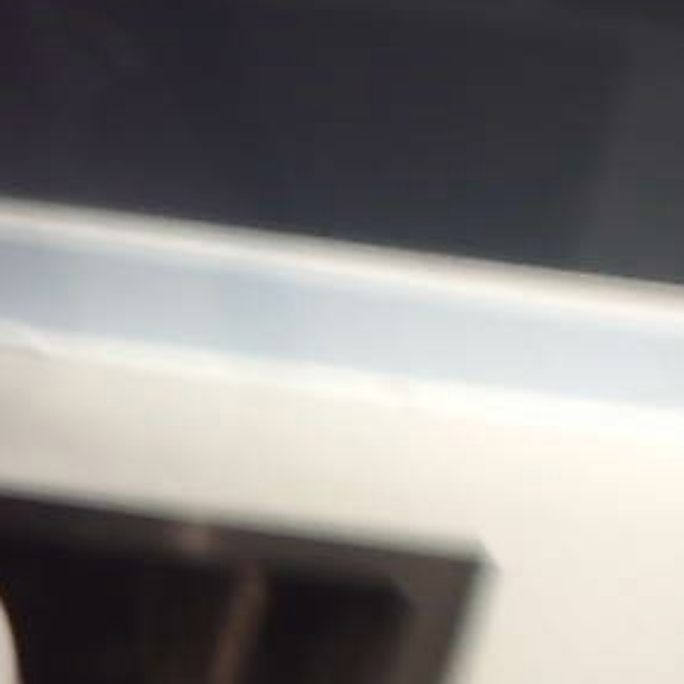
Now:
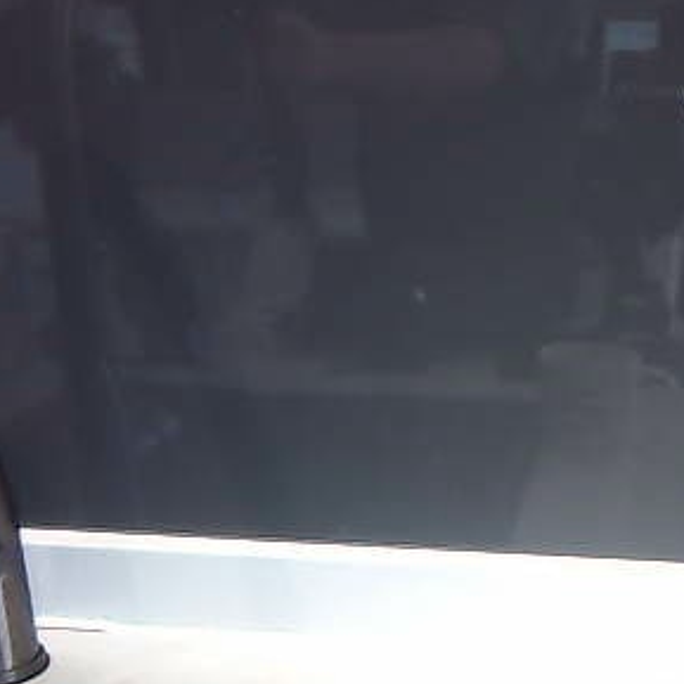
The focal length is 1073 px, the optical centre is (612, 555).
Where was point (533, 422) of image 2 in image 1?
[638, 89]
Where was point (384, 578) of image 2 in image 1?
[410, 307]
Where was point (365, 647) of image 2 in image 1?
[383, 396]
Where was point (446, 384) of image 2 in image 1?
[510, 16]
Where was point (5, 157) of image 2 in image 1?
out of view
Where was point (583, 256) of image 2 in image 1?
out of view
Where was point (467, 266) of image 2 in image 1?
out of view
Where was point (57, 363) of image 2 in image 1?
out of view
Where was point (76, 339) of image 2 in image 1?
out of view
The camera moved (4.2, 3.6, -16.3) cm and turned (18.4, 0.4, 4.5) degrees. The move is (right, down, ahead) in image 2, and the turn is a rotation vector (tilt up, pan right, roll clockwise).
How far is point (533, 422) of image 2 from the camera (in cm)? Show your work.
Match in image 1: (638, 89)
Lens distortion: small
Without the rotation = (638, 89) rotated by (-18.4, -0.4, -4.5) degrees = (608, 459)
Shift in x = 608 - 533 = 75 px
Pixels from centre = 608 - 612 = -4 px
Depth = (focal length × move right - pixels from centre × move ahead) / shift = (1073 × 4.2 - (-4) × (-16.3)) / 75 = (4506.6 - 65.2) / 75 = 4441.4 / 75 = 59.2 cm
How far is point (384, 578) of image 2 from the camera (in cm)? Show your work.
Match in image 1: (410, 307)
Lens distortion: small
Without the rotation = (410, 307) rotated by (-18.4, -0.4, -4.5) degrees = (401, 672)
Shift in y = 672 - 578 = 94 px
Pixels from centre = 672 - 555 = 117 px
Depth = (focal length × move down - pixels from centre × move ahead) / shift = (1073 × 3.6 - 117 × (-16.3)) / 94 = (3862.8 - (-1907.1)) / 94 = 5769.9 / 94 = 61.4 cm
